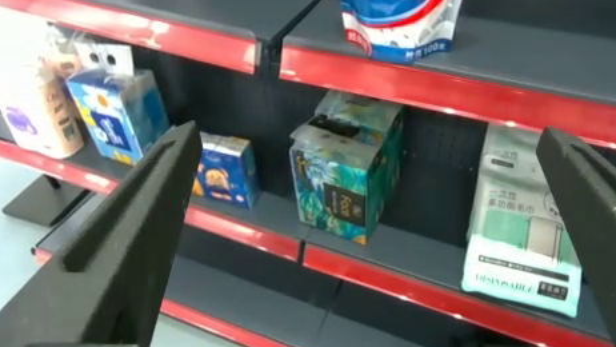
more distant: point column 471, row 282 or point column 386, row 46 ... point column 471, row 282
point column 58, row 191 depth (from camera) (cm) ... 143.7
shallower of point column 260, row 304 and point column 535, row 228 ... point column 535, row 228
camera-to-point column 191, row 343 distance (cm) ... 112.6
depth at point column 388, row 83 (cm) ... 47.6
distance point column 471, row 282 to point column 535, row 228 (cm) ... 13.4
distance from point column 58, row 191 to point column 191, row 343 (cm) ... 69.1
